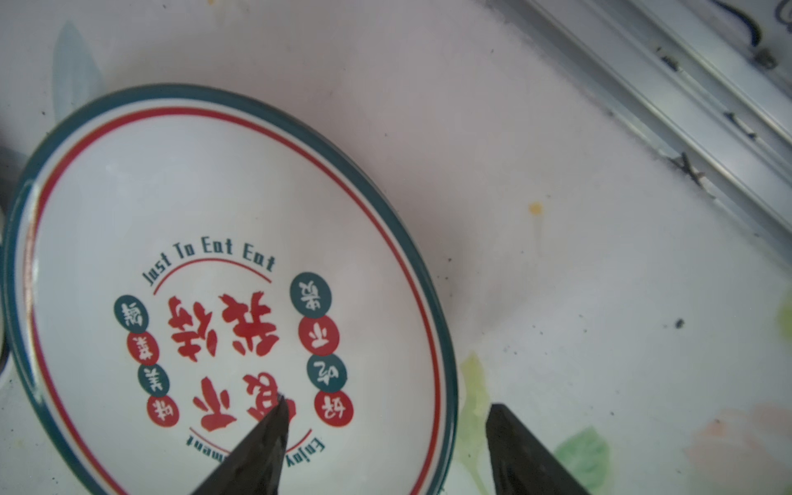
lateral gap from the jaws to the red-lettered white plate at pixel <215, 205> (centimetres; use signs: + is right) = -6.9
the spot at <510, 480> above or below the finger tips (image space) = below
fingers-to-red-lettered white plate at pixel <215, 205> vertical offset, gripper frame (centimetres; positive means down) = -5.6
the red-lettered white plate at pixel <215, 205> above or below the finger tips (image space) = above
